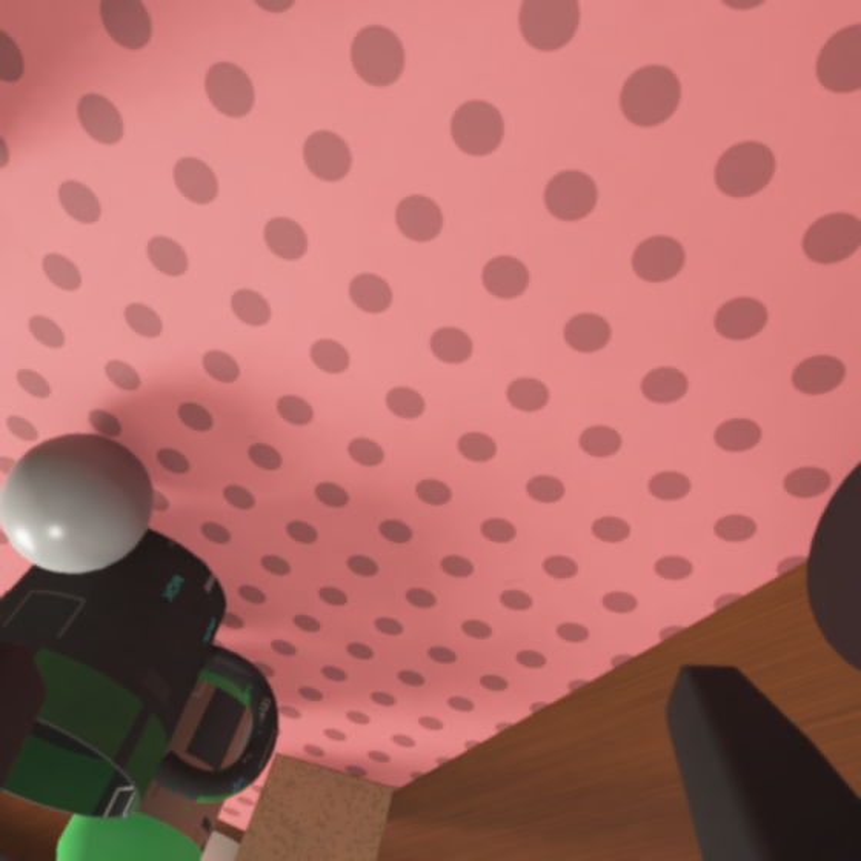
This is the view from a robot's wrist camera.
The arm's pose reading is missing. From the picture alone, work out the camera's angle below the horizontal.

About 48°.

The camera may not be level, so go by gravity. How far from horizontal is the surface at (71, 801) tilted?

About 89°.

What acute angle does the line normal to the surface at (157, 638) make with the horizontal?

About 3°.

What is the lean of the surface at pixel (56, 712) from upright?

About 1°.

